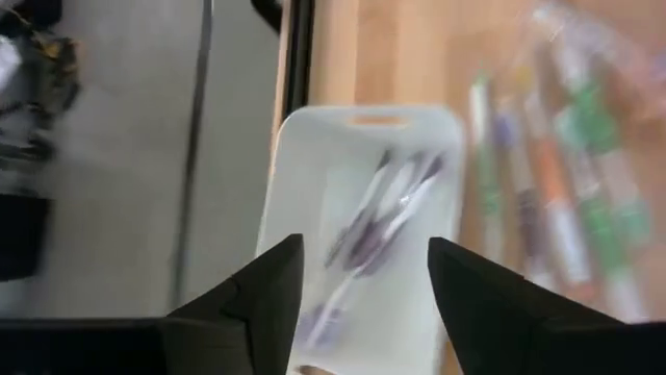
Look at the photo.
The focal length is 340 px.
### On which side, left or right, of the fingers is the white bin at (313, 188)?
left

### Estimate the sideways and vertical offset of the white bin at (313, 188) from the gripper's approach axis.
left: 30 mm, down: 41 mm

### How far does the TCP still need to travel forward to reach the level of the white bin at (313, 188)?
175 mm

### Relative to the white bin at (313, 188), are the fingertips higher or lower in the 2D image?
lower

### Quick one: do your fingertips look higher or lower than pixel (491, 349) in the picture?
higher

